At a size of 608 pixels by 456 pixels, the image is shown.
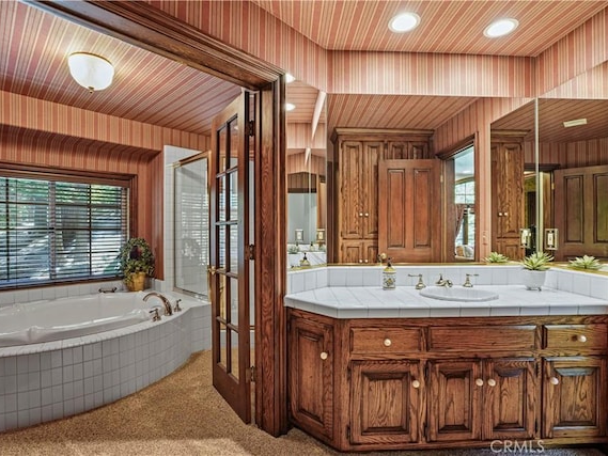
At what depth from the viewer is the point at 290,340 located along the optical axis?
2.03m

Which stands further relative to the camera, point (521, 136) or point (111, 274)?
point (111, 274)

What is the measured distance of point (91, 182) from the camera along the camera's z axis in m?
3.68

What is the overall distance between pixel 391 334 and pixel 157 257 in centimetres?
299

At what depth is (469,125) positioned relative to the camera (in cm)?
245

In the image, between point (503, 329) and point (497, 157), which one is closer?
point (503, 329)

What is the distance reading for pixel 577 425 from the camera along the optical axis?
1814 mm

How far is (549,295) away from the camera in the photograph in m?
2.05

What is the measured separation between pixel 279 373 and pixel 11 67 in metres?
2.75

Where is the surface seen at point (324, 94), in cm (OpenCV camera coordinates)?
(13, -88, 233)

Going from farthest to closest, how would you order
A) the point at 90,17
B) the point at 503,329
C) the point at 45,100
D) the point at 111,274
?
the point at 111,274 > the point at 45,100 > the point at 503,329 > the point at 90,17

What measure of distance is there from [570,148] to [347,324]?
180 centimetres

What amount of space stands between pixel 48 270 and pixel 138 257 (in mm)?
798

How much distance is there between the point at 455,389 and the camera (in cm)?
178

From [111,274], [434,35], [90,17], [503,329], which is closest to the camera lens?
[90,17]

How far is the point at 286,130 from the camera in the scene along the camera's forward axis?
82.0 inches

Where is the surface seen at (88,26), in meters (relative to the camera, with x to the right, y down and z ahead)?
(-0.90, -0.84, 1.46)

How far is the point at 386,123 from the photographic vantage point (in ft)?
7.90

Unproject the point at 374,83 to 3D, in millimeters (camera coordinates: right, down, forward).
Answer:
(475, -972, 2377)

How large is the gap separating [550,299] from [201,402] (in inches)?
88.2

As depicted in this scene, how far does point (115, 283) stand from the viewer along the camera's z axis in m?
3.81

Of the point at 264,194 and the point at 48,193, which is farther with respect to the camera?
the point at 48,193

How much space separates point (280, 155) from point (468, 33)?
139 cm
